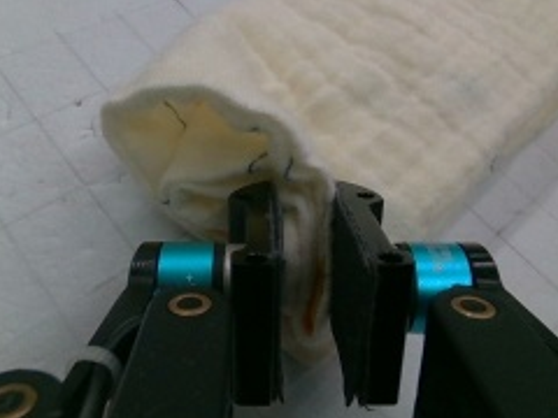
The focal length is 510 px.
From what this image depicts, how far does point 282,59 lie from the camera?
10.8 cm

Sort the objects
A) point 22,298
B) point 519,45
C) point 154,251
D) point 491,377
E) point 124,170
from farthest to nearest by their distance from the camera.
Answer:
point 519,45, point 124,170, point 22,298, point 154,251, point 491,377

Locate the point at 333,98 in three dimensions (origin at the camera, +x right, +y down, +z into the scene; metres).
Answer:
(0.011, -0.023, 0.105)

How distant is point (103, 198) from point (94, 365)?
0.061 m

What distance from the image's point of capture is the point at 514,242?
5.46 inches

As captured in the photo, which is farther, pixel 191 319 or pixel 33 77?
pixel 33 77

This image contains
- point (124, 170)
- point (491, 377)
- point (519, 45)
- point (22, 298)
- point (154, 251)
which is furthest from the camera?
point (519, 45)

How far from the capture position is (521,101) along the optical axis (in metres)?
0.134

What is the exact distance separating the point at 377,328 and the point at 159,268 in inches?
1.35

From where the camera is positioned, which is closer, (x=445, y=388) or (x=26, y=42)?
(x=445, y=388)

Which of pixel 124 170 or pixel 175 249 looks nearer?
pixel 175 249

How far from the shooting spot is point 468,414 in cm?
6.0

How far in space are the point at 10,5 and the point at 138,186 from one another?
75mm

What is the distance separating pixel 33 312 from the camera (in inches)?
3.93

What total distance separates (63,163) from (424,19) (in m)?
0.100

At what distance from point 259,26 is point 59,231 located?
0.064 m

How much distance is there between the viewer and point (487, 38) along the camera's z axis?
0.143m

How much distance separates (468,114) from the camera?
0.121 meters

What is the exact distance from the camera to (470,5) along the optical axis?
0.494ft

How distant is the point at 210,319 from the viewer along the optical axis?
0.213 ft

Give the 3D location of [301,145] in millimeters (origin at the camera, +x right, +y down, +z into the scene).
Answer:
(4, -11, 88)

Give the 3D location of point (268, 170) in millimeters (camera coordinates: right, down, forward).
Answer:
(-2, -7, 92)

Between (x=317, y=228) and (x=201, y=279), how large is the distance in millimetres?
26
